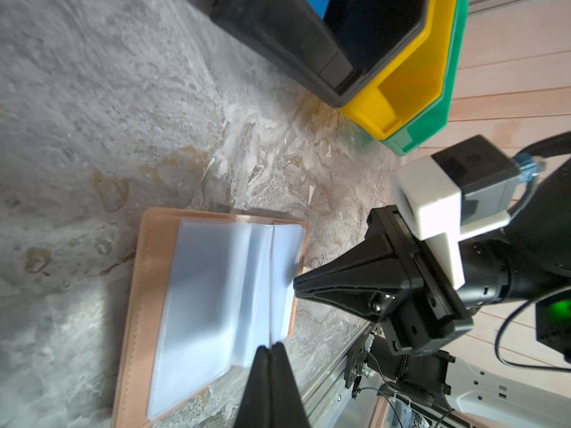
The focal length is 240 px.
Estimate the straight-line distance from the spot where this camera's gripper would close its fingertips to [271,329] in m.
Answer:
0.10

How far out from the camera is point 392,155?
46.2 centimetres

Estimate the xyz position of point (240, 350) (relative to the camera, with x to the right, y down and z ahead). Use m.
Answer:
(-0.032, 0.089, 0.164)

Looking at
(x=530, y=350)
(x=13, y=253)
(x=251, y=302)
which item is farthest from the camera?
(x=530, y=350)

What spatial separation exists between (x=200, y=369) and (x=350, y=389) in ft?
1.47

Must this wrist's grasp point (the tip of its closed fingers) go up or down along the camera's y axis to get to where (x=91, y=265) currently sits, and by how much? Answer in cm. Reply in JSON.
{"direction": "up", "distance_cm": 3.3}

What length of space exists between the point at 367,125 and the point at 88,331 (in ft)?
0.82

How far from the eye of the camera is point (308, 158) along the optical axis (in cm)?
22.3

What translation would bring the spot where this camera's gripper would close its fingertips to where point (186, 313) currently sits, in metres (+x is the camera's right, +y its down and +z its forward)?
(-0.044, -0.006, 0.026)

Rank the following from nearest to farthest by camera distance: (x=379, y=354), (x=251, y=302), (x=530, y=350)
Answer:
(x=251, y=302)
(x=379, y=354)
(x=530, y=350)

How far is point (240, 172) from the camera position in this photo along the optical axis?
0.514 ft

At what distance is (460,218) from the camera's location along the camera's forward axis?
125mm

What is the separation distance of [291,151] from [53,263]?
0.528ft

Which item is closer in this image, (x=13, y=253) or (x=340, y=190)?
(x=13, y=253)

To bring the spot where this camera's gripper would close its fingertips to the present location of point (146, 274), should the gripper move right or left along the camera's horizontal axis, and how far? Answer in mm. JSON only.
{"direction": "left", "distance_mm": 52}

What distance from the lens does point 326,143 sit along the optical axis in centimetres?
24.6

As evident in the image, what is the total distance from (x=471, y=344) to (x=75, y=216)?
0.90 m

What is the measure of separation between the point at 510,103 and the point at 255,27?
0.80 meters

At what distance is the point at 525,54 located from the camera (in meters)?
0.63

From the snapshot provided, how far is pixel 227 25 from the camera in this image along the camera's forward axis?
10.1cm

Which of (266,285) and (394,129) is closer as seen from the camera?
(266,285)

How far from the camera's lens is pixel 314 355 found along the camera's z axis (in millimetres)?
304

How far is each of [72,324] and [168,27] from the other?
128 mm

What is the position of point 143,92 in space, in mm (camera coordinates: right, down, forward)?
(-63, -50, 103)

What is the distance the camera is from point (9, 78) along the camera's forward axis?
71 mm

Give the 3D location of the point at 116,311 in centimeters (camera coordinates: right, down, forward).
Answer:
(-7.8, 4.2, 10.4)

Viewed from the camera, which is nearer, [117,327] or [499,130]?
[117,327]
